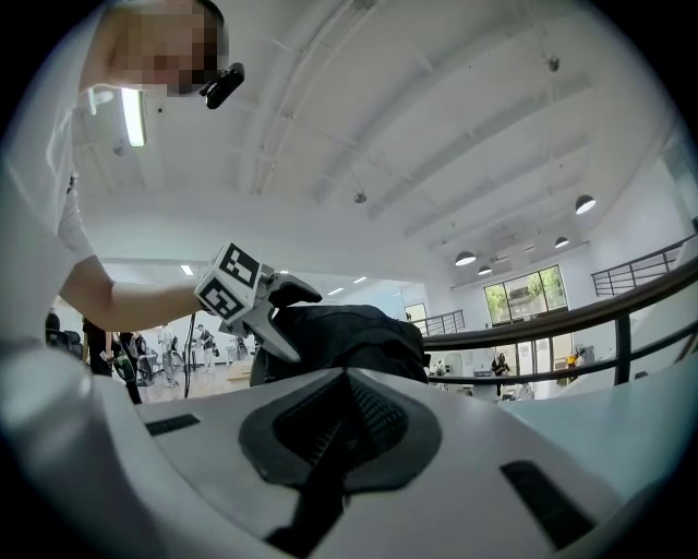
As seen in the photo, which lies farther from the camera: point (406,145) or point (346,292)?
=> point (346,292)
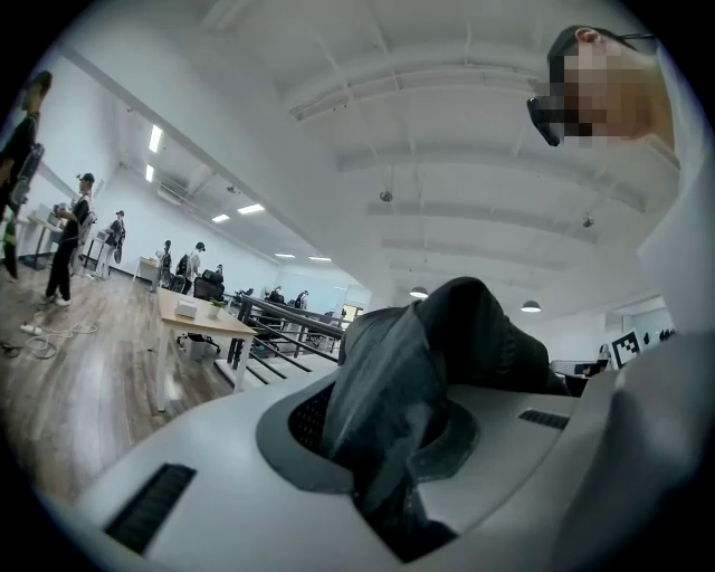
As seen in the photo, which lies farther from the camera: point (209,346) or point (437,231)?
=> point (437,231)
